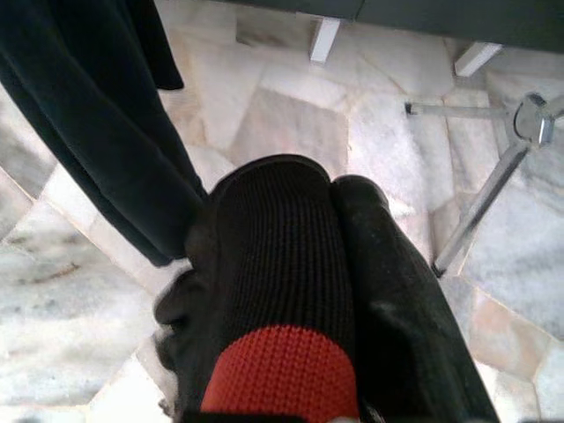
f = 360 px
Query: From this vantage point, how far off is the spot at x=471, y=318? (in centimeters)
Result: 78.0 cm.
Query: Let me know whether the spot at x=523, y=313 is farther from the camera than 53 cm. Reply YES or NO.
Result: YES
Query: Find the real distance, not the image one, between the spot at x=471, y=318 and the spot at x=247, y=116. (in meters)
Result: I'd say 0.674 m.
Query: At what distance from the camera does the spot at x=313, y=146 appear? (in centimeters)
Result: Depth: 83.3 cm.
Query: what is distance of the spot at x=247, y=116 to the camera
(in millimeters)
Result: It's about 825 mm away.
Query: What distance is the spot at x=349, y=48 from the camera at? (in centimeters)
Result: The spot at x=349, y=48 sits about 90.2 cm away.
